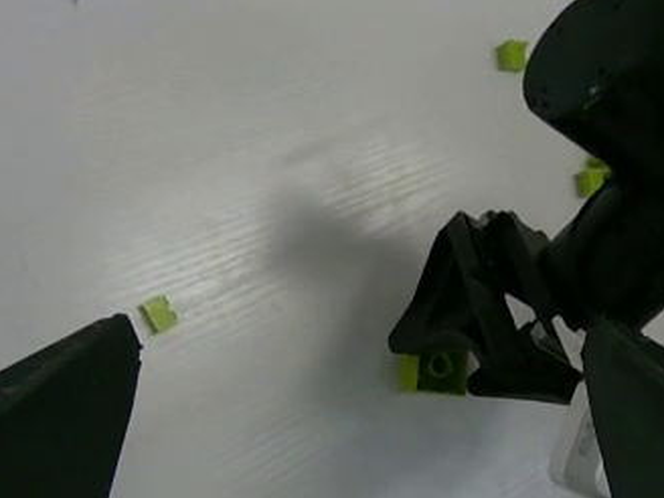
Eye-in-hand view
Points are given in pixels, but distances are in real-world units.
Measured point to point, the point at (53, 134) and the point at (333, 490) are 224 mm apart.
The point at (339, 452) is at a depth of 415 mm.
Seen from the camera, the point at (357, 310) lies at a depth of 431 mm.
